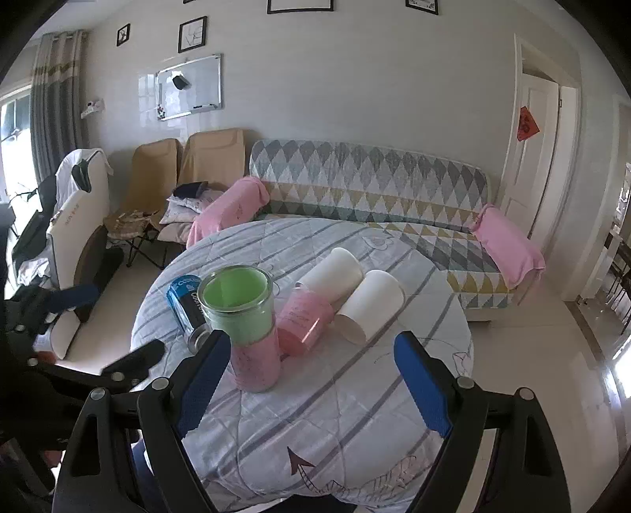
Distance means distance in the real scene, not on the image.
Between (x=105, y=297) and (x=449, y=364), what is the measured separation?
1.996 meters

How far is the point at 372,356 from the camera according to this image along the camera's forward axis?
0.292 metres

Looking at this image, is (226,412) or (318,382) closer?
(226,412)

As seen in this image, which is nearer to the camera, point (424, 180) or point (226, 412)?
point (226, 412)

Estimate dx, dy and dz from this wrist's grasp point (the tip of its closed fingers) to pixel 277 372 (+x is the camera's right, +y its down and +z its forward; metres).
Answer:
(-0.039, 0.076, 0.124)

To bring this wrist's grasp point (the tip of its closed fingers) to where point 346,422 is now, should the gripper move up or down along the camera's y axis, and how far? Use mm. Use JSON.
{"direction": "down", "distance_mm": 125}

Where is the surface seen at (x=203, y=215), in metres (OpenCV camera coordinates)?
(-0.469, -0.241, 0.965)

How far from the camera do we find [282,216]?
140.8 centimetres

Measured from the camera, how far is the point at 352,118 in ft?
4.253

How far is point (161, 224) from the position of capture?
1.292 meters

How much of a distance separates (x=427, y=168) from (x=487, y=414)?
1547mm

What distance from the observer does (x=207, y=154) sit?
143.5 centimetres

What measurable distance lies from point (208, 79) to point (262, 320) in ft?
5.904

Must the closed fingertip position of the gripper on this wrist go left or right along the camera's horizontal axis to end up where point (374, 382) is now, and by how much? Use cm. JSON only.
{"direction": "right", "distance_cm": 7.5}

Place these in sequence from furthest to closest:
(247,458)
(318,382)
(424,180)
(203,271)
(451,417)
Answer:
(424,180) > (203,271) > (318,382) > (247,458) > (451,417)

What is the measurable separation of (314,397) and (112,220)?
1964mm

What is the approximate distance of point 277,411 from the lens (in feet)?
0.760

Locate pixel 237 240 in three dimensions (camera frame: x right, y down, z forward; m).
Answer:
(-0.162, -0.067, 0.512)

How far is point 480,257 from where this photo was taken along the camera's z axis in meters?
1.110

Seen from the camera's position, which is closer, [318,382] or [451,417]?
[451,417]

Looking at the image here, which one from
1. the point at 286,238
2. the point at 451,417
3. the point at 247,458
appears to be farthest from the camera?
the point at 286,238

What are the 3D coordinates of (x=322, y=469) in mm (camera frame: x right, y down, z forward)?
(11, 195, 181)

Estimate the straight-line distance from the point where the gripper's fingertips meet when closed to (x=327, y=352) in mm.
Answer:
183

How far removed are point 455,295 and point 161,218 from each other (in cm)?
157.7

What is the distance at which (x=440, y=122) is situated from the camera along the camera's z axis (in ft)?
3.981

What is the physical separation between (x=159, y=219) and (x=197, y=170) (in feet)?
1.494

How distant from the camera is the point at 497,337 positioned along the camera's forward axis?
3.717 ft
